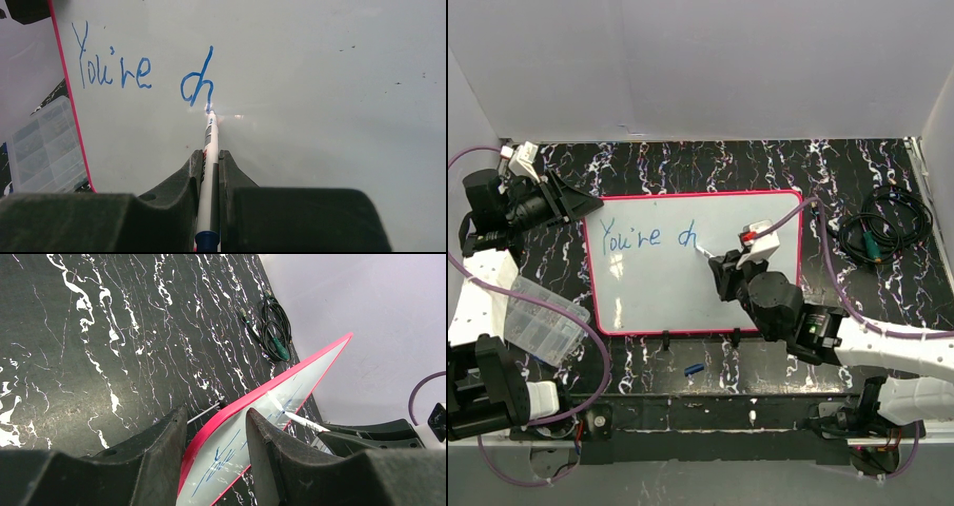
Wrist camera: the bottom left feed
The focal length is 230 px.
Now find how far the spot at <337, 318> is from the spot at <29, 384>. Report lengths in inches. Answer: 33.9 inches
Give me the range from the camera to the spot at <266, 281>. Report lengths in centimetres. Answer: About 84.8 centimetres from the camera.
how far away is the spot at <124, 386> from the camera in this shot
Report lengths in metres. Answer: 0.356 metres or so.
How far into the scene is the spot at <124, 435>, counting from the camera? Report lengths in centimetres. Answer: 33.7 centimetres, roughly.
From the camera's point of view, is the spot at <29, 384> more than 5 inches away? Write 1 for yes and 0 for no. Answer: 1
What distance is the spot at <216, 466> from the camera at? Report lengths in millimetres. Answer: Roughly 195 millimetres.
